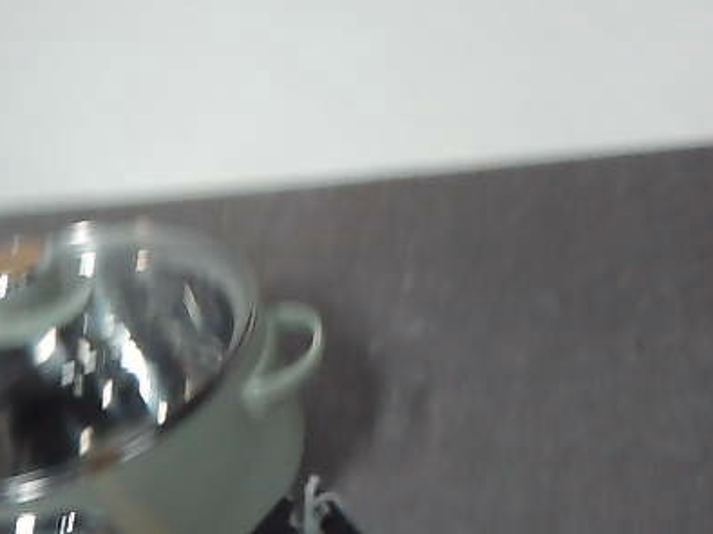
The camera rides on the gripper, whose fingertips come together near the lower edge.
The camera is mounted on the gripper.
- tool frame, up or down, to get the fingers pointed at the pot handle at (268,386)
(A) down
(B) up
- A
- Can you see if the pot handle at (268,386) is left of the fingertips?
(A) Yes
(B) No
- A
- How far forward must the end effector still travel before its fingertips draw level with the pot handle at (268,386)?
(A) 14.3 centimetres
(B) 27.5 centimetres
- B
